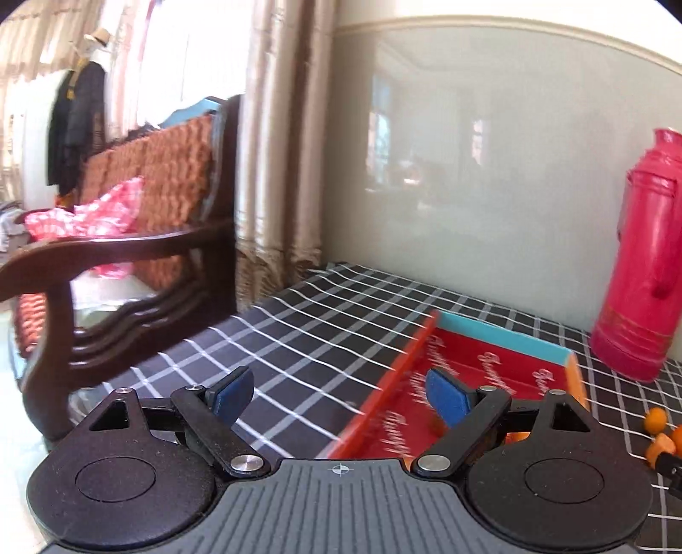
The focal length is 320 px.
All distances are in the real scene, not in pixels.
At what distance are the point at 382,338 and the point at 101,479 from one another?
354mm

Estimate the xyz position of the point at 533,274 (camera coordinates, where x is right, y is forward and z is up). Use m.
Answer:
(0.333, 0.479, 0.035)

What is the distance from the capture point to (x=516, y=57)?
0.373m

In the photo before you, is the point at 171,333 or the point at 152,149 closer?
the point at 171,333

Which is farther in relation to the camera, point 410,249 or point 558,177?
point 410,249

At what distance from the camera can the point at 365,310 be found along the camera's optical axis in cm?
45.4

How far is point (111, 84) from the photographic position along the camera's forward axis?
1148 mm

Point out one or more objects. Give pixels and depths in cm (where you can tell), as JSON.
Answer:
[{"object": "dark wooden chair", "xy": [127, 264]}, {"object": "teal end wall", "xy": [503, 336], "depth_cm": 30.3}]

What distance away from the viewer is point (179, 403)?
8.2cm

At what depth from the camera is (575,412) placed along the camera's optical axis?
72 millimetres

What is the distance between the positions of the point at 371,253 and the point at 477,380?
1.278 feet

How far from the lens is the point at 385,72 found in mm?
516

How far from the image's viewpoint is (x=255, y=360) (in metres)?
0.323

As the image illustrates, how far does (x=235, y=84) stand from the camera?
83.1 centimetres

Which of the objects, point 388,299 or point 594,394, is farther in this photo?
point 388,299

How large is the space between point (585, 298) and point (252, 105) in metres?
0.706

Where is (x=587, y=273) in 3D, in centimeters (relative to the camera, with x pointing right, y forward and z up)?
(41.8, 41.9, 3.5)

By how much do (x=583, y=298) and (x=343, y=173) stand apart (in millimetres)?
528
